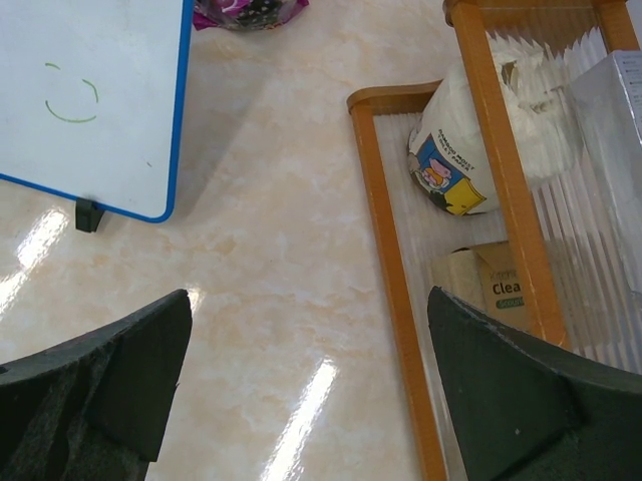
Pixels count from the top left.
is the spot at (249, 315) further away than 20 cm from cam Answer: yes
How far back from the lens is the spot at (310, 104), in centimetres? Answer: That's 41.5 cm.
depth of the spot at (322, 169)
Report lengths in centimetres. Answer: Maybe 40.4 cm.
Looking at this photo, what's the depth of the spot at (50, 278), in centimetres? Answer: Roughly 34.2 cm.
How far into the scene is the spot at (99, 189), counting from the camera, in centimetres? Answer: Approximately 32.9 cm.
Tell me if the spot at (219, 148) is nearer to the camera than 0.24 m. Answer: no
